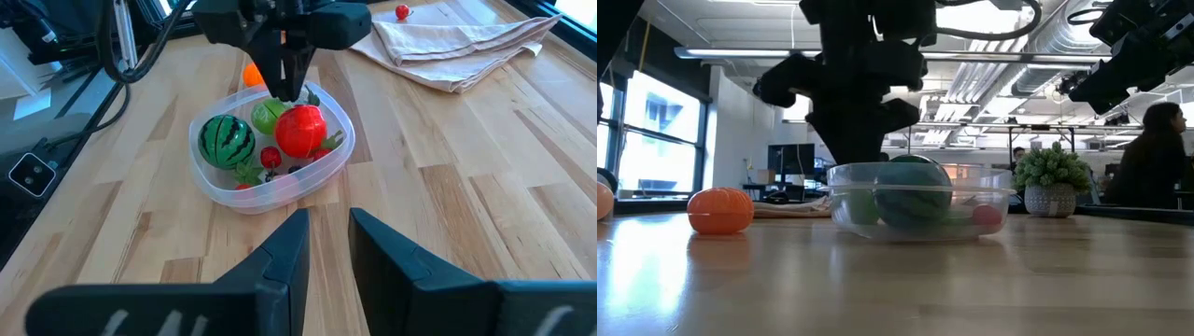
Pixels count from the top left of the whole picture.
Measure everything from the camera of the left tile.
Question: Whether the tub at pixel column 271, row 191 is to the gripper's right.
Answer: no

Question: the depth at the tub at pixel column 271, row 191? Tell me briefly.
Answer: About 26.6cm.

